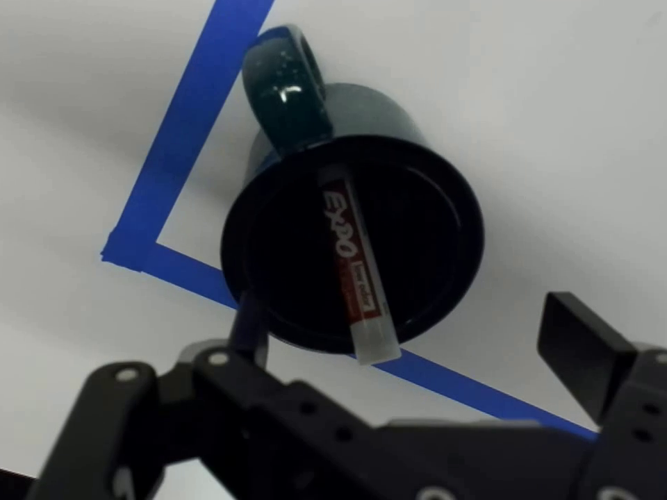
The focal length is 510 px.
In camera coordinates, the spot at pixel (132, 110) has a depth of 0.254 m.
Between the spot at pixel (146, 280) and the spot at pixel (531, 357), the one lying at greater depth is the spot at pixel (531, 357).
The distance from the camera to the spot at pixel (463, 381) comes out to 0.379 m.
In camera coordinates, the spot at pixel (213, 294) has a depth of 0.317 m.
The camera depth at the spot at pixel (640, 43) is 0.257 m.
